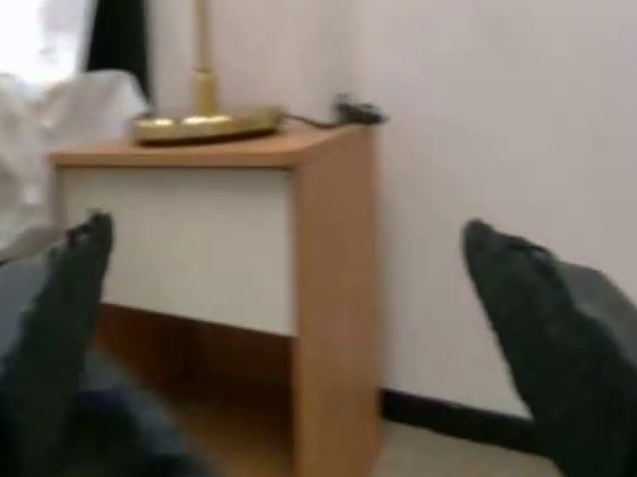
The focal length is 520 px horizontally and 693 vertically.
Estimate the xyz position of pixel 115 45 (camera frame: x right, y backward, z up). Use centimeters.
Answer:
(-41.9, -101.3, 29.9)

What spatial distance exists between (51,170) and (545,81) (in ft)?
2.442

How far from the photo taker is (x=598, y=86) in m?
0.811

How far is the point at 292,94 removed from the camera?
3.213ft

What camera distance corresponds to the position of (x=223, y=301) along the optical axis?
0.620 m

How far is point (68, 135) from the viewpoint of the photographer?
0.815 m

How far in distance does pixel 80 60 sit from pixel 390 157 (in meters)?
0.564

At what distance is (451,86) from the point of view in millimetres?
881

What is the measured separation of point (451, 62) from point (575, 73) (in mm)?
175

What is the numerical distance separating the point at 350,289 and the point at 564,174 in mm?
364

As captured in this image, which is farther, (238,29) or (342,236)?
(238,29)

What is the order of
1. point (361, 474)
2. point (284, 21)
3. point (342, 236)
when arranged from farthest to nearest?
point (284, 21), point (361, 474), point (342, 236)

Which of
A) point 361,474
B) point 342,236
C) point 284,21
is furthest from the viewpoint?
point 284,21

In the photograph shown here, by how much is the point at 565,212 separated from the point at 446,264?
18.7 centimetres

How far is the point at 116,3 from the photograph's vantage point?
1.007 meters

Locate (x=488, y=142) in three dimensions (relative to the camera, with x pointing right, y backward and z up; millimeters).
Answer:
(269, -874, 115)

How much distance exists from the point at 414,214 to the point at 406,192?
0.033 meters

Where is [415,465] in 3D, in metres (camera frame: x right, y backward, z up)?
(0.161, -0.896, -0.291)

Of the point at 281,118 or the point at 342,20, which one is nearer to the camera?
the point at 281,118

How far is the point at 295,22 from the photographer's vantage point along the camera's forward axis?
958 mm

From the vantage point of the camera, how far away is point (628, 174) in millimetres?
814

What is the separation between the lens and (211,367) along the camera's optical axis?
1.029 m

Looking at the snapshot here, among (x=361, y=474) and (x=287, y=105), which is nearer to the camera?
(x=361, y=474)
